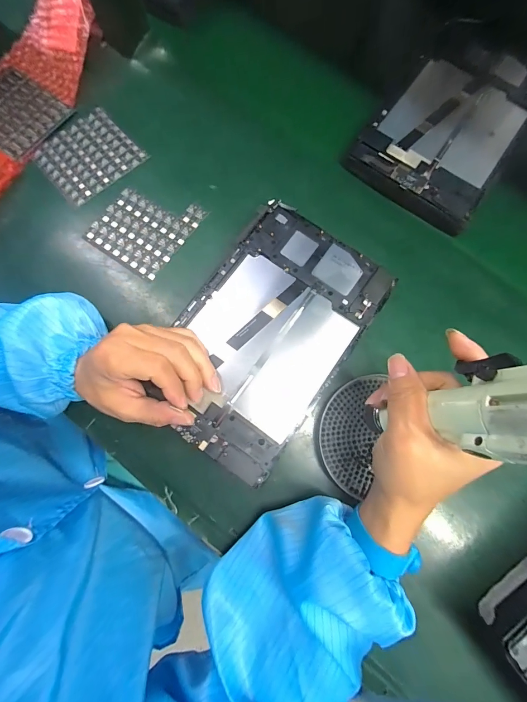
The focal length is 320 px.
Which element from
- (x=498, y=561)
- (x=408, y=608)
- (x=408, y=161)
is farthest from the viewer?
(x=408, y=161)

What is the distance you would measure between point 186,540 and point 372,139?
0.527 m

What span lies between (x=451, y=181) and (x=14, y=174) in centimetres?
48.1

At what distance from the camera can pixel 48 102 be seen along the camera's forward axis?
14.91 inches

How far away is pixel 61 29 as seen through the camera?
37.6 centimetres

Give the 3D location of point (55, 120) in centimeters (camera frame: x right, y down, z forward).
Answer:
(-24.4, -27.2, 37.7)

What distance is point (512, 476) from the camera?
312mm

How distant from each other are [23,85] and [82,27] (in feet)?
0.325

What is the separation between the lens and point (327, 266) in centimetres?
31.8

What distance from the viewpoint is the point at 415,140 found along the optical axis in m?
0.357

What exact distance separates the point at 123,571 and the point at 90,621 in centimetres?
4.7

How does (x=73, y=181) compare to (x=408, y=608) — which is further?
(x=73, y=181)

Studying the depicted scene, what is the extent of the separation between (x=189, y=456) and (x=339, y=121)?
406 mm

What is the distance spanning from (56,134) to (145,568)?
18.83 inches

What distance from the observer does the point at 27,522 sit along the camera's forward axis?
248mm

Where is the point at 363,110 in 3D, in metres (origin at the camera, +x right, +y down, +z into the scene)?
(0.116, -0.279, 0.369)

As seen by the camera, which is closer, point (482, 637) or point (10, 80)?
point (482, 637)

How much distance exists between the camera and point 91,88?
380 millimetres

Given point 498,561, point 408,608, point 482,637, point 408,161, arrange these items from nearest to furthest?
point 408,608
point 482,637
point 498,561
point 408,161

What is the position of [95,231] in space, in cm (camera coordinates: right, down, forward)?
(-18.2, -13.0, 34.9)

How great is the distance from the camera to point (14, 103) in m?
0.379

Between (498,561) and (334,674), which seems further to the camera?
(498,561)

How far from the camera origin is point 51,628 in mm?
211
